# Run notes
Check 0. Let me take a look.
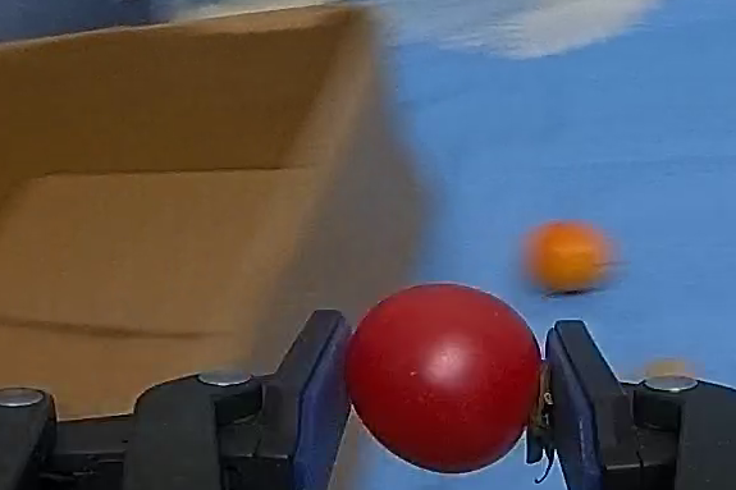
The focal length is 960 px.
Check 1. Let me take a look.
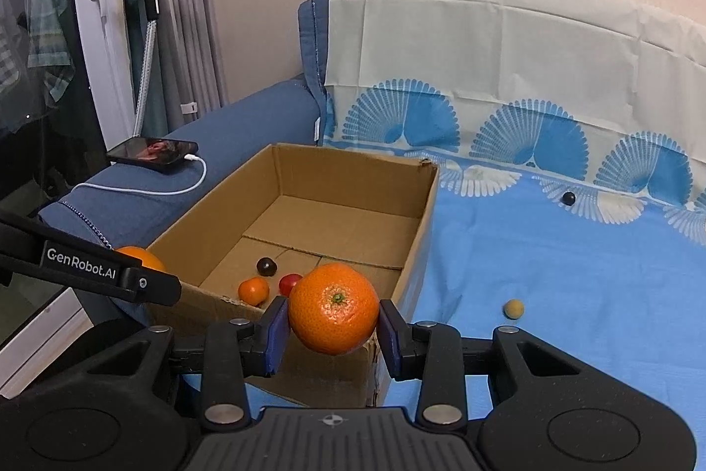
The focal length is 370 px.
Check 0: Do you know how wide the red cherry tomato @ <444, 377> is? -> 0.027 metres
